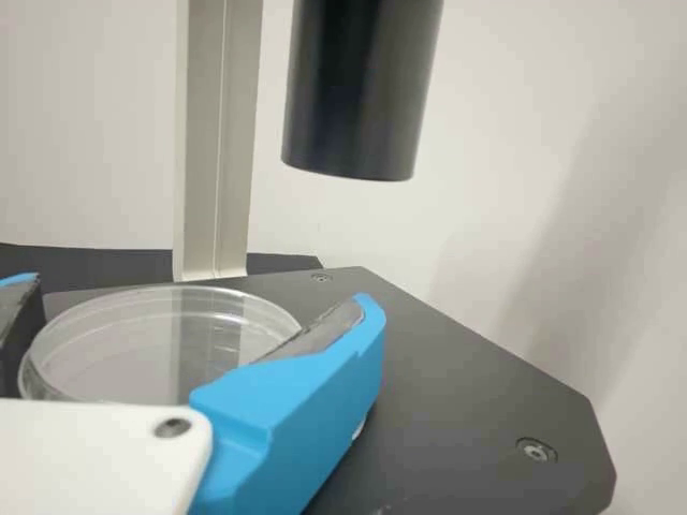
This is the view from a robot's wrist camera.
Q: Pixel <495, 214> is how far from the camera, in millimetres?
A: 432 mm
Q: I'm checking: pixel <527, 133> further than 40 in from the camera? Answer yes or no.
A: No
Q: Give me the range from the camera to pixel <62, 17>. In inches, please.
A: 25.2 in
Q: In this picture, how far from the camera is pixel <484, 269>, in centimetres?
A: 44.1 cm
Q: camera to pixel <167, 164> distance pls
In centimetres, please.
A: 75.2 cm
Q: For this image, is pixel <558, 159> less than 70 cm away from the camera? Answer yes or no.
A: Yes
